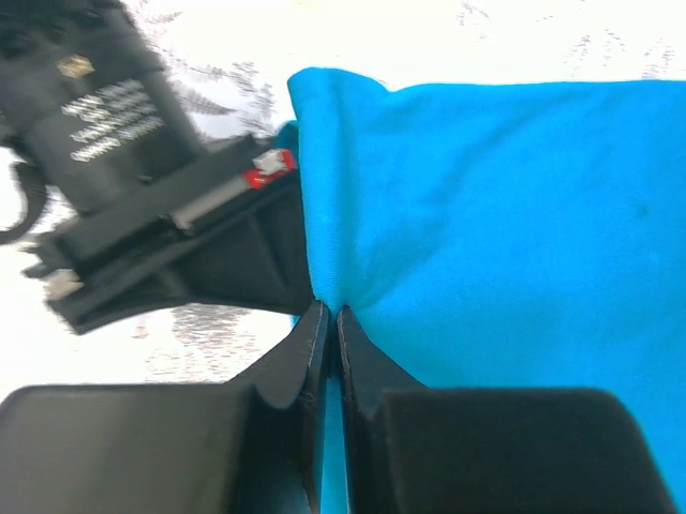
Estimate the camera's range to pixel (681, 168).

19.1 cm

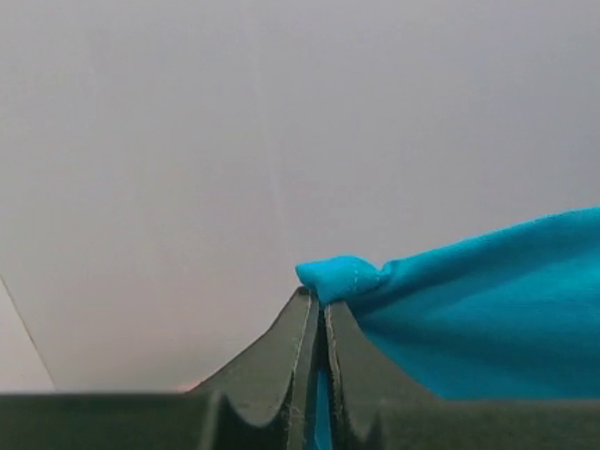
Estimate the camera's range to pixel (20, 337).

75.4 cm

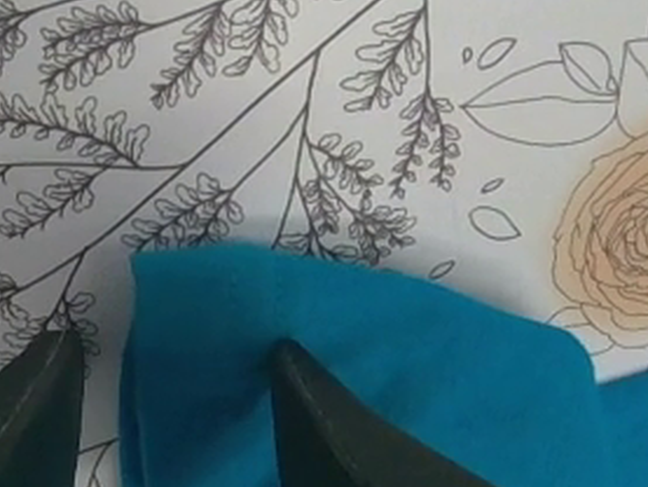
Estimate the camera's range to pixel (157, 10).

13.0 cm

